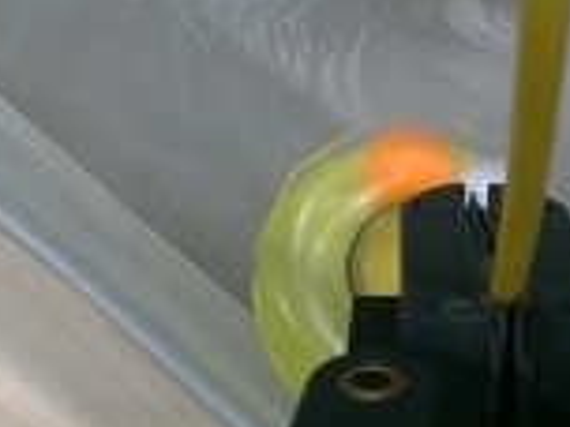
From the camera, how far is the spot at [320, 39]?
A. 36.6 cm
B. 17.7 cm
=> A
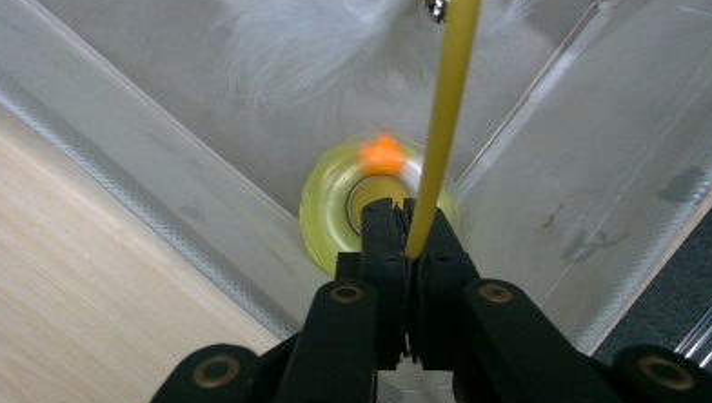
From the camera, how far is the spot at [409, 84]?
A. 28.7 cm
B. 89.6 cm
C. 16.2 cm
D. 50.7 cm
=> A
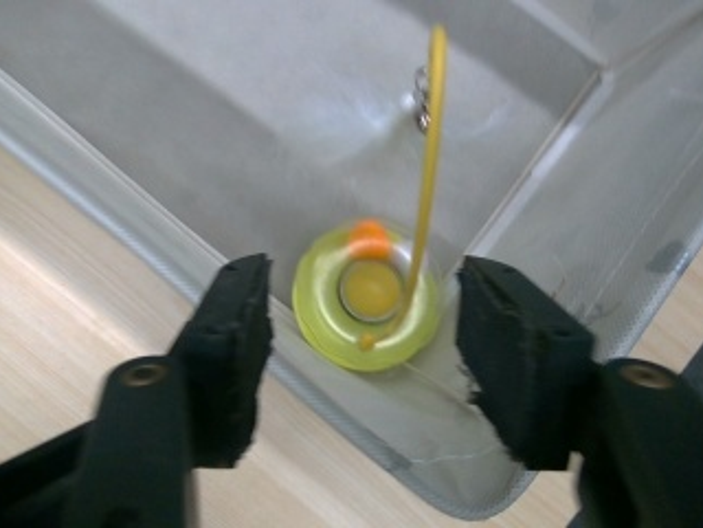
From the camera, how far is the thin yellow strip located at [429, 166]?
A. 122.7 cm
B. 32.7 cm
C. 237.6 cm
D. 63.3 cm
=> B
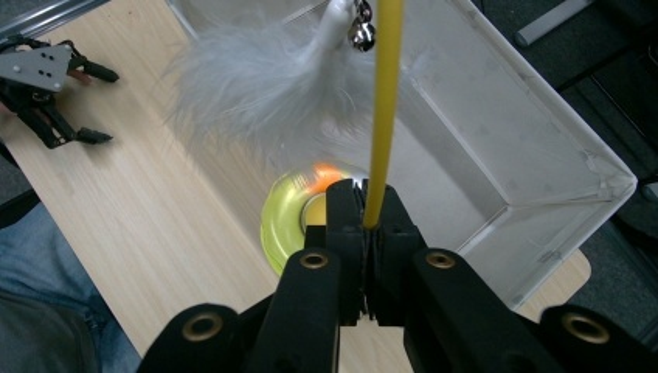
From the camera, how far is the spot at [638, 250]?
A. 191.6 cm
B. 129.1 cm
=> B
